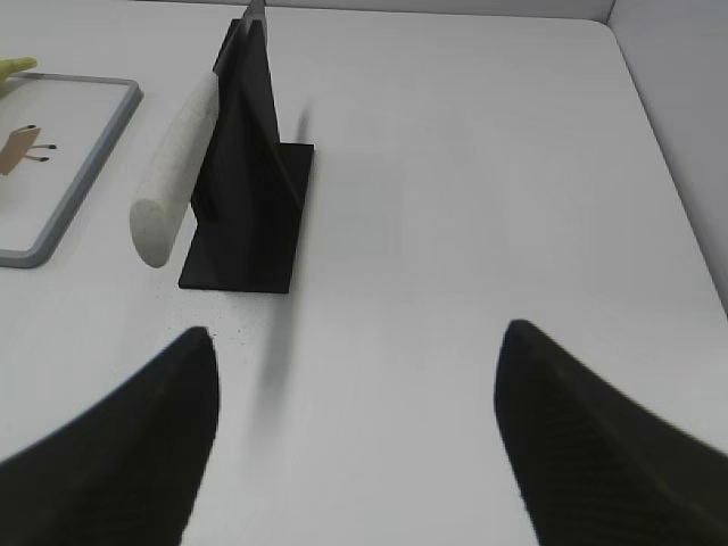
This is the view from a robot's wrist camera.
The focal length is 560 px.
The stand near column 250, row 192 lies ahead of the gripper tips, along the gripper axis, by 11 in.
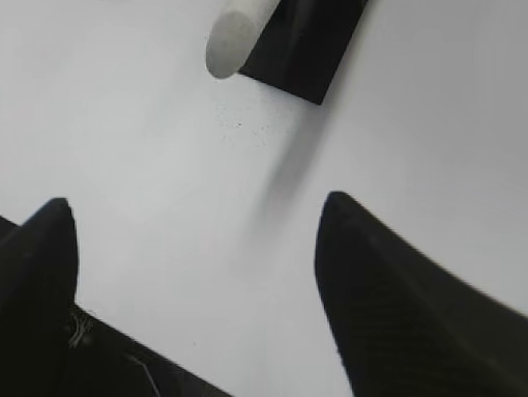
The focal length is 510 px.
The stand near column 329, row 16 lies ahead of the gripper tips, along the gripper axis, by 10 in.
